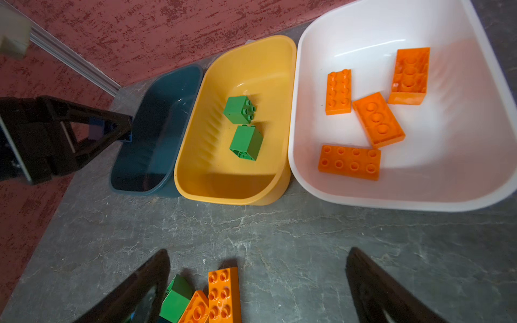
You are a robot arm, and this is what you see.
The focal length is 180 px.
If this photo were cut into a left photo and a right photo, which one, left or right, would the orange brick @ x=385, y=132 mostly be missing from? -> left
If a cursor moved straight across the picture from right to left, would it pass the small green brick @ x=239, y=109 before the orange brick @ x=385, y=132? -> no
